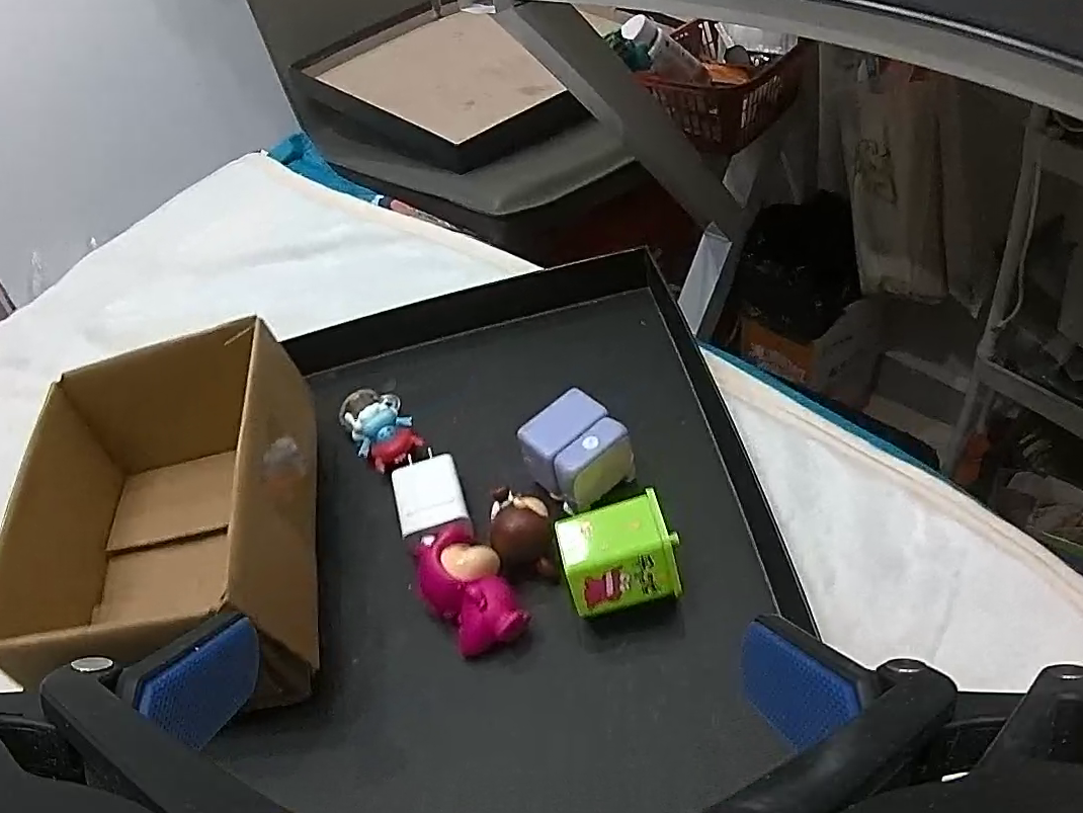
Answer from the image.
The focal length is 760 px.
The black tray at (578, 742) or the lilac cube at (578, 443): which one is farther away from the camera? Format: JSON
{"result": "lilac cube"}
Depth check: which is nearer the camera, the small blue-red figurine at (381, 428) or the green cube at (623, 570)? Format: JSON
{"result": "green cube"}
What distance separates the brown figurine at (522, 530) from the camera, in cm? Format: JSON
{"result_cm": 36.9}
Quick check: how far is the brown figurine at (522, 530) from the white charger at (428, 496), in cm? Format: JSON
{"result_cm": 6.6}
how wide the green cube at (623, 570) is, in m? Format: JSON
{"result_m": 0.054}
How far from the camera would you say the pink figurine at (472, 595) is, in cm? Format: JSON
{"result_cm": 35.0}
